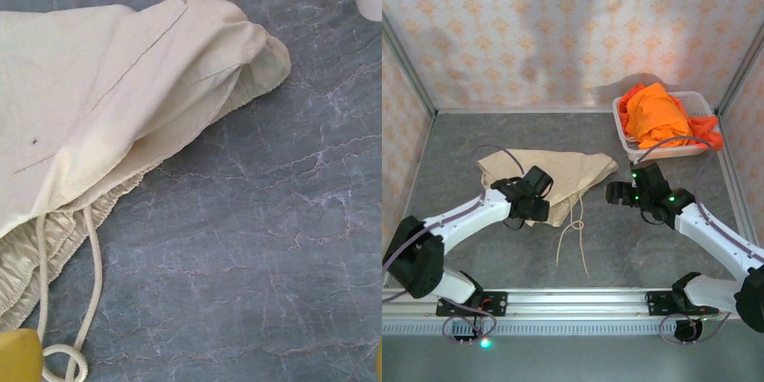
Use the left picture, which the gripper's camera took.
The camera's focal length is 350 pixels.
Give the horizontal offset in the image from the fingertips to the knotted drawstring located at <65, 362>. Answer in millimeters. Left 104 mm.
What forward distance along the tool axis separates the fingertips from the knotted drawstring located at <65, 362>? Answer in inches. 4.4 in.
